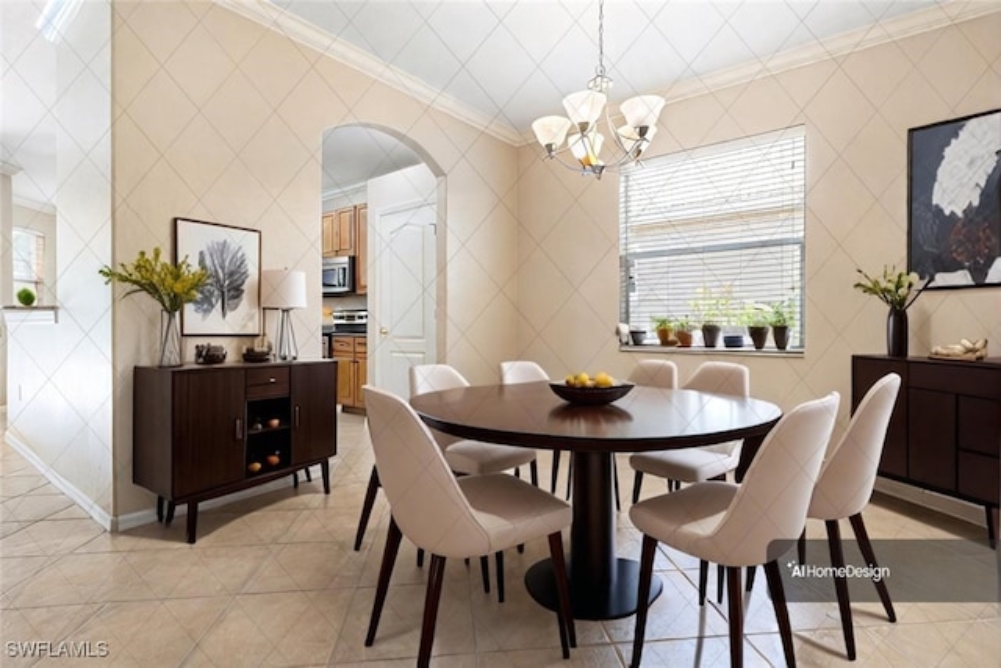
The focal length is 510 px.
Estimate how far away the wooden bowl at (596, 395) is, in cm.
193.8
